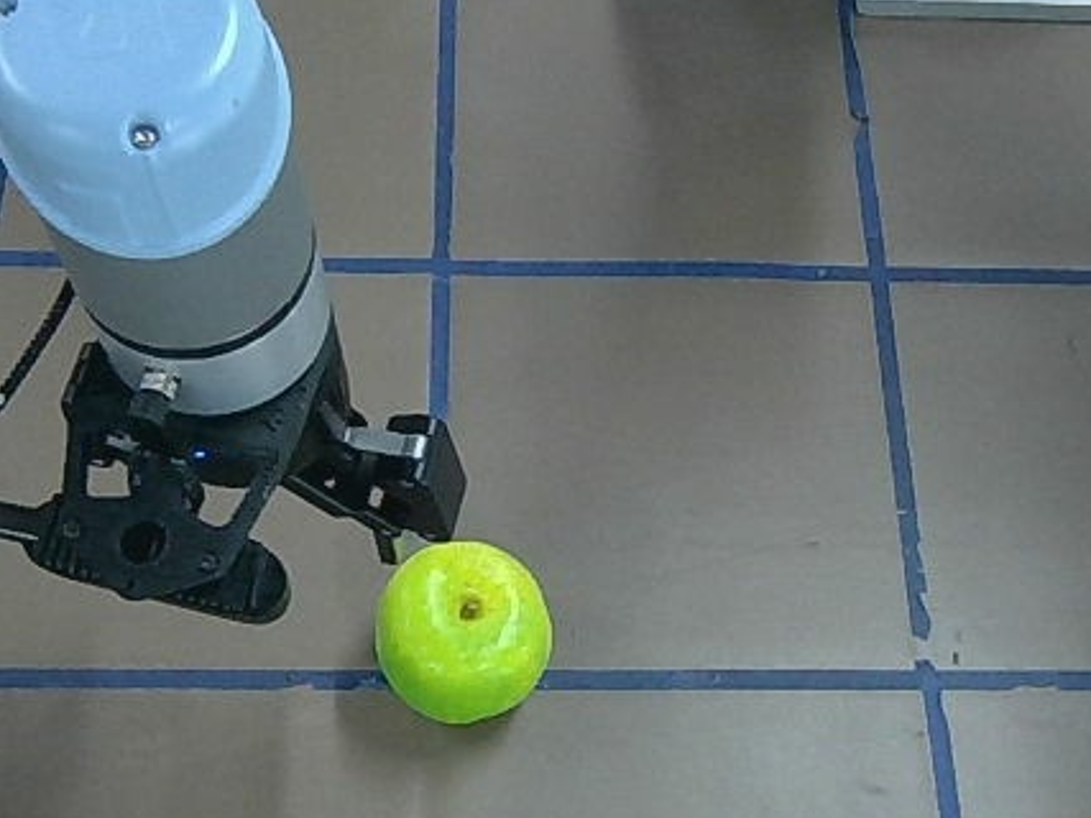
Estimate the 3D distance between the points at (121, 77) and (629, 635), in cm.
47.2
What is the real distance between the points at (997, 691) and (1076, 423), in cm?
16.3
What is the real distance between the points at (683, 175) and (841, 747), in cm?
34.3
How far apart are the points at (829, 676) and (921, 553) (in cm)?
8.5
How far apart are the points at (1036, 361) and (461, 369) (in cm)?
30.8
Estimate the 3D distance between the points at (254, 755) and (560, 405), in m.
0.240
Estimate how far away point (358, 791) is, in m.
0.826
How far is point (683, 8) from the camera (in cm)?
107.4
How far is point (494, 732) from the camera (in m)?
0.840
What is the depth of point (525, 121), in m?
1.026
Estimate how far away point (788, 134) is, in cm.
103.0
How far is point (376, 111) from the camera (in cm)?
102.1
